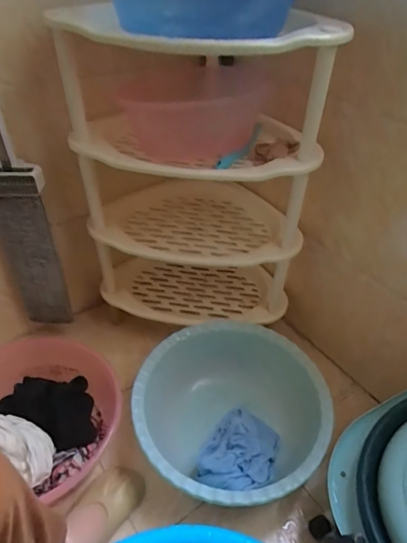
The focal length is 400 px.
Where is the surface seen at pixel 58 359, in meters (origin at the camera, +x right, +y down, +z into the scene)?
(-0.319, 0.195, 0.869)

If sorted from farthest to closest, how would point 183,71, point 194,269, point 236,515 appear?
1. point 194,269
2. point 183,71
3. point 236,515

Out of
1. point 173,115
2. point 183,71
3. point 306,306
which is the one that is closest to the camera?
point 173,115

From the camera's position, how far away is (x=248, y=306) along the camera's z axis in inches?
39.20

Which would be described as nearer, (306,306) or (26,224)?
(26,224)

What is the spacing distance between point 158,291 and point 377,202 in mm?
562

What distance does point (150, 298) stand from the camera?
1010 millimetres

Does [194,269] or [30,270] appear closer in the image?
[30,270]

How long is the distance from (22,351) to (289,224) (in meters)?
0.633

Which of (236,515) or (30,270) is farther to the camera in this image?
(30,270)

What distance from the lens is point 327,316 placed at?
934mm

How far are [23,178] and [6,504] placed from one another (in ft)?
1.831

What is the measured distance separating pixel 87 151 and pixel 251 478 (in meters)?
0.656

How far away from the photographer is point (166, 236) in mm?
897

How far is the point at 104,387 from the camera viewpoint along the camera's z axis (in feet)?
2.774

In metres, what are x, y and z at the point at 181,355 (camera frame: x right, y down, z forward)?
(-0.049, 0.186, 0.877)

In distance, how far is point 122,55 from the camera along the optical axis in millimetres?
739

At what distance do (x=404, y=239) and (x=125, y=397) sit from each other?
67.1 centimetres

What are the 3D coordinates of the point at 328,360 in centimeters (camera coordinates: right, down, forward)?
(30.9, 22.0, 96.8)

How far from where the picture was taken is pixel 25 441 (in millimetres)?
691

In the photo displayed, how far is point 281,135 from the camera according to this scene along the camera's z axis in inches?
30.38

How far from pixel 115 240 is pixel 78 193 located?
6.61 inches

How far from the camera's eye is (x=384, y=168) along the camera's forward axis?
0.713 meters
